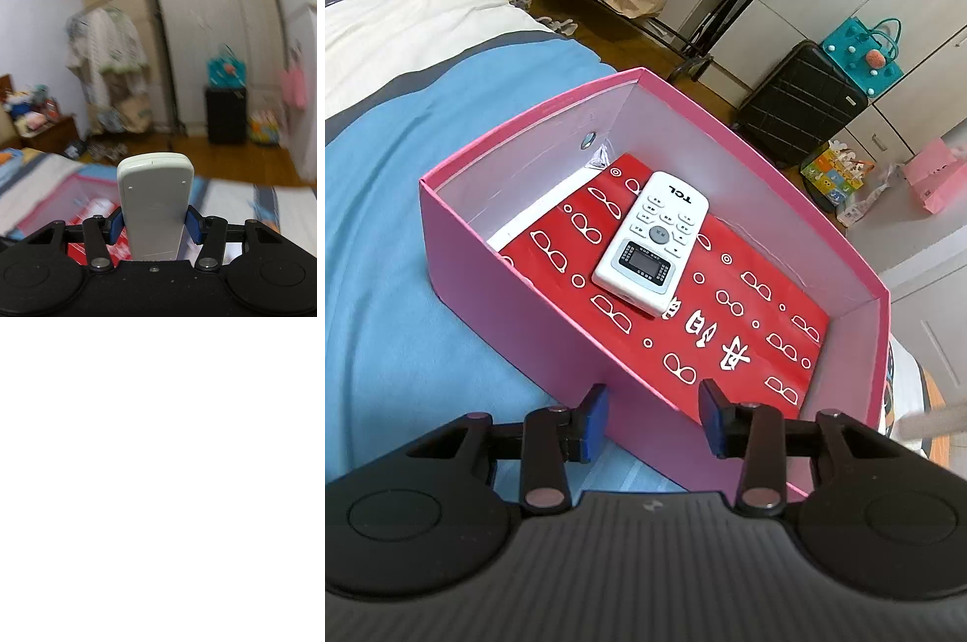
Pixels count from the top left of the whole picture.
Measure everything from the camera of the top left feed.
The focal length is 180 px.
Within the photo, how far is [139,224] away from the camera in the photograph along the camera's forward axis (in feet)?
0.39

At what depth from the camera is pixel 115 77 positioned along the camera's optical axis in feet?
5.46

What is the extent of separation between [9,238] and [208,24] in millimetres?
1798

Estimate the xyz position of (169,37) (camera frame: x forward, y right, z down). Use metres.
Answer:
(1.323, 0.103, -1.054)

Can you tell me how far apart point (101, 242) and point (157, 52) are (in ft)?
5.73

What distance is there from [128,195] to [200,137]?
1671 mm

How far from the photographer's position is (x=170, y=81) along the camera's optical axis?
1536 millimetres

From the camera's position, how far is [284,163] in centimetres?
115.6

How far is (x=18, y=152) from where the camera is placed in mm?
856

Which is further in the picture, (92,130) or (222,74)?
(92,130)

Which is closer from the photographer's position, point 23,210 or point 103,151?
point 23,210

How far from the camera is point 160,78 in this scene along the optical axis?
161.9 centimetres

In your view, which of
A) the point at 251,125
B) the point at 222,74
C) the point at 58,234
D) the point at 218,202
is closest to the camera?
the point at 58,234

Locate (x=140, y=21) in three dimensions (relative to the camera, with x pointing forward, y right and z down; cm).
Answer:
(131.8, -15.6, -125.8)

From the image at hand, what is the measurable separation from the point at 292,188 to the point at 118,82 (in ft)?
5.75

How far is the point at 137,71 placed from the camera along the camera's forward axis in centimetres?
152.2

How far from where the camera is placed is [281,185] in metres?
0.98
